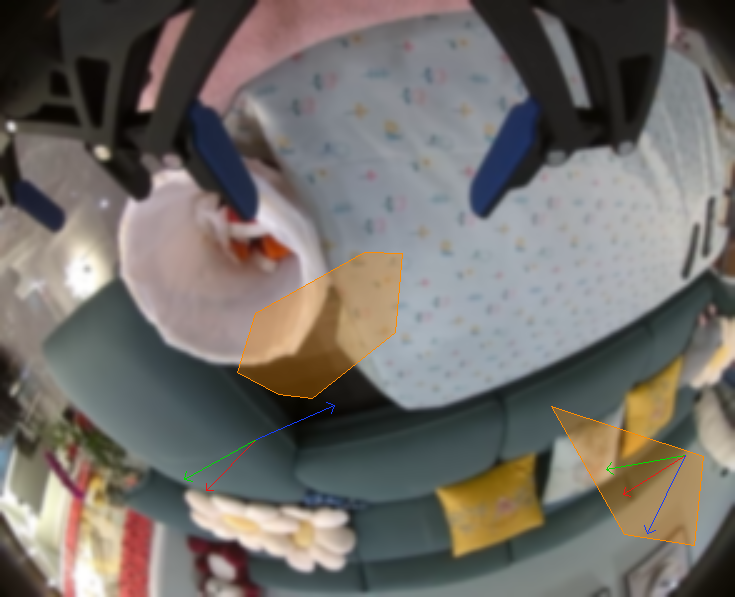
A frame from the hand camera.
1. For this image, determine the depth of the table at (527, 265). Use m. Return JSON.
{"value_m": 0.317}
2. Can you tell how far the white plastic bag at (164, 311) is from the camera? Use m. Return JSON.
{"value_m": 0.305}
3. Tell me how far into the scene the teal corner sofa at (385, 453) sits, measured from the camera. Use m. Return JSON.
{"value_m": 0.763}
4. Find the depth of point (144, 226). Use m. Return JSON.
{"value_m": 0.250}
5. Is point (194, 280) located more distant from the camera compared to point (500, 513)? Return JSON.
{"value": false}
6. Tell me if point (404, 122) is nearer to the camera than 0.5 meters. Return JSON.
{"value": true}
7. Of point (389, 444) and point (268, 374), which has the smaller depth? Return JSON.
{"value": "point (389, 444)"}
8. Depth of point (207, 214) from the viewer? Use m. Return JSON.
{"value_m": 0.351}
